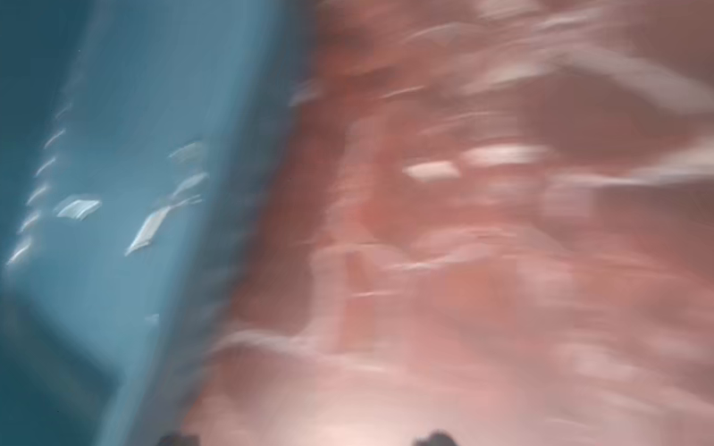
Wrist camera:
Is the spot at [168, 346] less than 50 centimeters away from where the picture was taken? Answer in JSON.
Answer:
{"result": true}
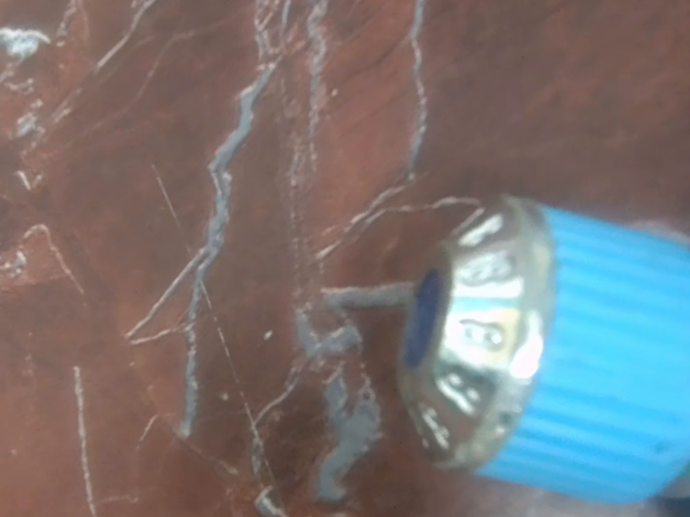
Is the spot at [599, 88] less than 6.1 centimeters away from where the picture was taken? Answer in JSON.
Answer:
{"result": false}
